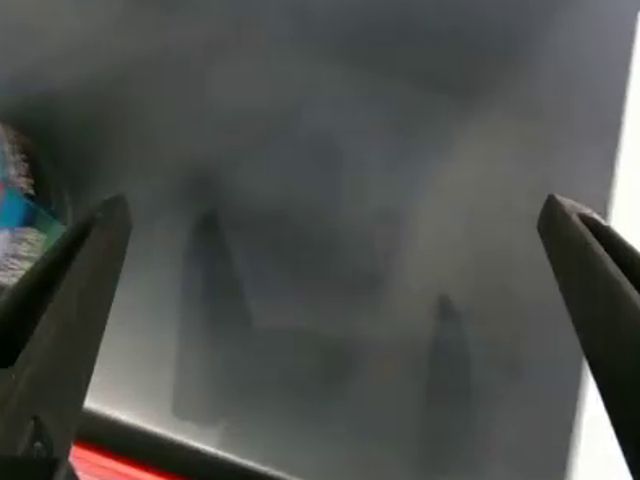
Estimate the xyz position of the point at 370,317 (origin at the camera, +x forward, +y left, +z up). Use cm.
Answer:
(16.3, -1.5, -2.3)

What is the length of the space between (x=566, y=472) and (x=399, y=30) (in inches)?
6.05

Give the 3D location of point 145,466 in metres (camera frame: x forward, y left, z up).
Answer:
(0.149, 0.050, -0.064)

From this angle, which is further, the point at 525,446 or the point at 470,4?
the point at 470,4

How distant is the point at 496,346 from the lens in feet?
0.54

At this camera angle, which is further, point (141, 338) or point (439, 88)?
point (439, 88)

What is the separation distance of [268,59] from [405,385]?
0.12m

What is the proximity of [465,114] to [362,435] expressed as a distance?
11.2cm

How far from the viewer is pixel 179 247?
0.534 feet

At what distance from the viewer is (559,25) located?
0.20 meters

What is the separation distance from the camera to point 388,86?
0.19 m

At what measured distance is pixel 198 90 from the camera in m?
0.18

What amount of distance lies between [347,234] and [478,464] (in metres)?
0.08

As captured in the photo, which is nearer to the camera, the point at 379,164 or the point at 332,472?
the point at 332,472

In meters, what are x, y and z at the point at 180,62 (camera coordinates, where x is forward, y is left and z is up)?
(0.181, 0.048, 0.062)

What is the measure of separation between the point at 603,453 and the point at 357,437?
74 millimetres

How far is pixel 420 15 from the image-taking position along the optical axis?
0.20 meters

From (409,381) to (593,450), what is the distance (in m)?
0.06

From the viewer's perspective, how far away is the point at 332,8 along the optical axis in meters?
0.19

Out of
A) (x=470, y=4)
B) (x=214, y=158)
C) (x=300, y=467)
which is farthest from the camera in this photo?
(x=470, y=4)

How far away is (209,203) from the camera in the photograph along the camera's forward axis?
16.8 cm

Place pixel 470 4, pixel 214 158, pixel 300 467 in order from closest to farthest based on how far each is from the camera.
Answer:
pixel 300 467 → pixel 214 158 → pixel 470 4

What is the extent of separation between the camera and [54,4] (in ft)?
0.60
